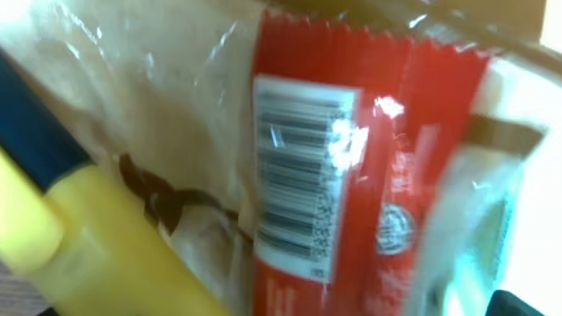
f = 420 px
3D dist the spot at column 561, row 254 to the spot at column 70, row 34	16.7 centimeters
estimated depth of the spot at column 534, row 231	14.0 centimeters
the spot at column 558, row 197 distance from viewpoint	13.8 centimeters
